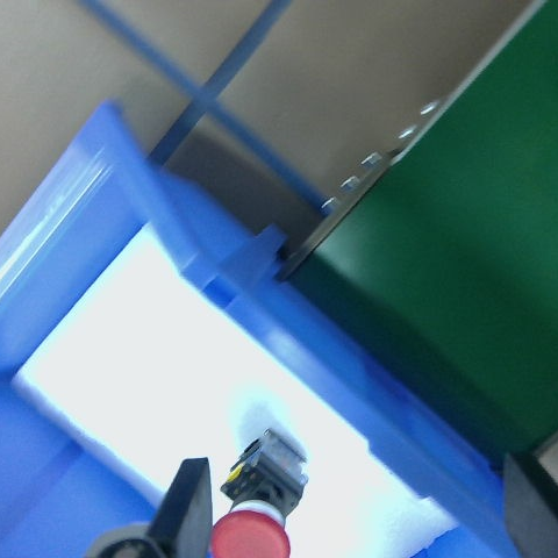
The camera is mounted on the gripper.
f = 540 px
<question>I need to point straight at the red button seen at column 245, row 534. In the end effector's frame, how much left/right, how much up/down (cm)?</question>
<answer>Move the gripper 4.4 cm left and 7.0 cm down.</answer>
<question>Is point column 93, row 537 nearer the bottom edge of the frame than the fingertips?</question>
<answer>Yes.</answer>
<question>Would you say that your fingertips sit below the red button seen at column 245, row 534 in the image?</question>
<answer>No.</answer>
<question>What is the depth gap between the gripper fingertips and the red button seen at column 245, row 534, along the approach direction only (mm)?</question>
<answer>About 82 mm along the axis.</answer>
